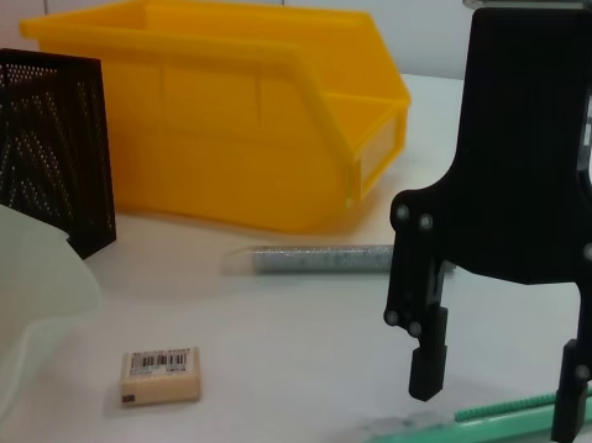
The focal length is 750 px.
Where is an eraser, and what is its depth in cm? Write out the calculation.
Position in the image: (161, 374)
Opposite edges: (120, 380), (200, 373)
Span in pixels = √((200 - 120)² + (380 - 373)²) = 80 px
Actual span ≈ 3.2 cm
Distance = focal length · actual span / span in pixels = 750 · 3.2 / 80 = 30.0 cm
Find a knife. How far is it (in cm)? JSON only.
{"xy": [520, 420], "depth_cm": 29.4}
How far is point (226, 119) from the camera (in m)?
0.442
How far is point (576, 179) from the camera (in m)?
0.234
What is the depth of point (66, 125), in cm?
40.0
